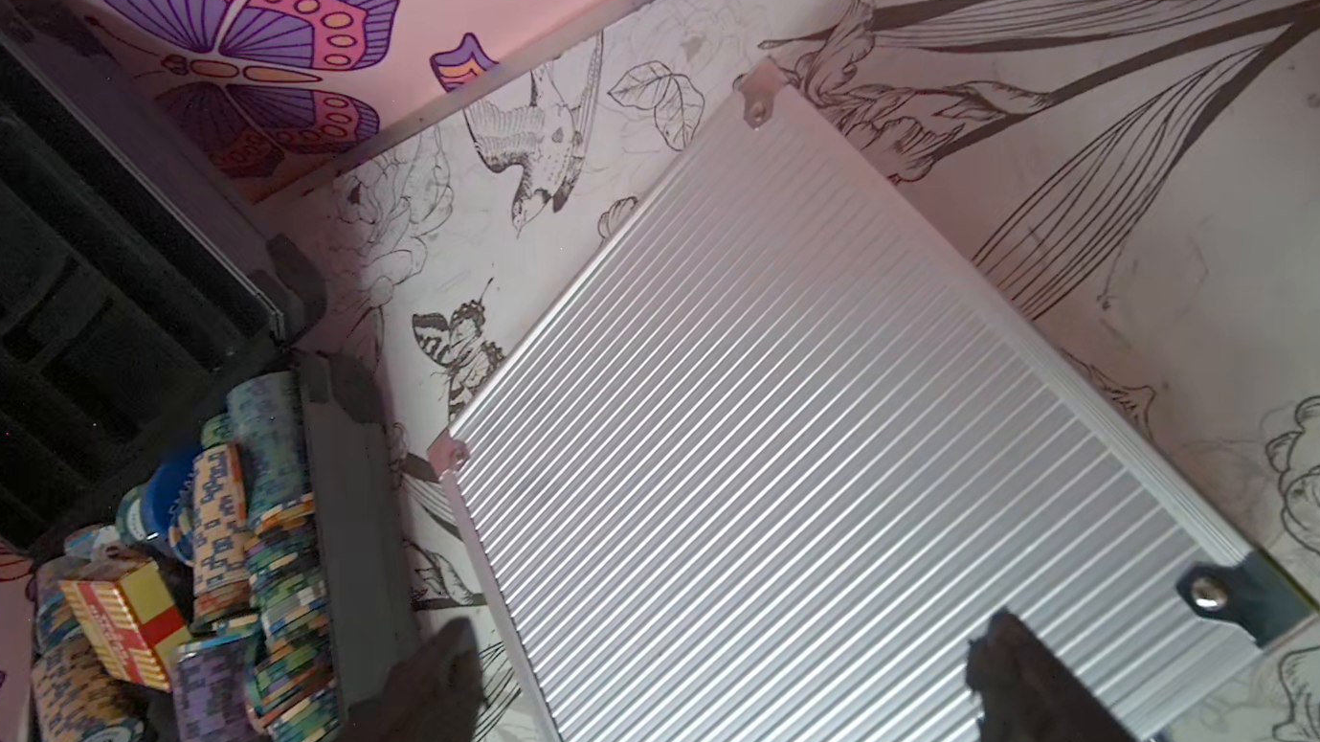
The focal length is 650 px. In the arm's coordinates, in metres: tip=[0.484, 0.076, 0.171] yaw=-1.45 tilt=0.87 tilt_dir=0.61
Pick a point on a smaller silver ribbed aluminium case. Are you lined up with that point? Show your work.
Smaller silver ribbed aluminium case: at (820, 439)
Where the gripper would land if lowered vertically: (904, 579)
Gap right in the picture: about -0.022 m
Gap up in the picture: about 0.036 m
Picture right, in the arm's axes = (cos(yaw), sin(yaw)) = (cos(-1.45), sin(-1.45)) = (0.121, -0.993)
Picture up, in the arm's axes = (-sin(yaw), cos(yaw)) = (0.993, 0.121)
Move = gap right * picture right + gap up * picture up = -0.022 * (0.121, -0.993) + 0.036 * (0.993, 0.121) = (0.033, 0.026) m
Goal = tip + move = (0.484, 0.076) + (0.033, 0.026) = (0.517, 0.102) m
Distance to move = sqrt(0.033^2 + 0.026^2) = 0.042 m
Lined up (within 0.02 m)? 0.042 >= 0.02, so no
